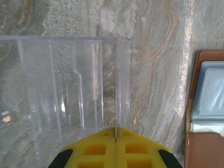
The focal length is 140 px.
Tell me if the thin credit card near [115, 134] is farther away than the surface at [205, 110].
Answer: no
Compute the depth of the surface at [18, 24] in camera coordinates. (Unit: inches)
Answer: approx. 5.4 in
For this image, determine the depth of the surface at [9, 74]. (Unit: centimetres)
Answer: approx. 14.9 cm
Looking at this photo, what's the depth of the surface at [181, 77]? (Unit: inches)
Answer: approx. 6.3 in
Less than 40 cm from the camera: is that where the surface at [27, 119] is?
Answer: yes
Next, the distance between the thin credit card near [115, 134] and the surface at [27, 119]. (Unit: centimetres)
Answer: approx. 13.5 cm
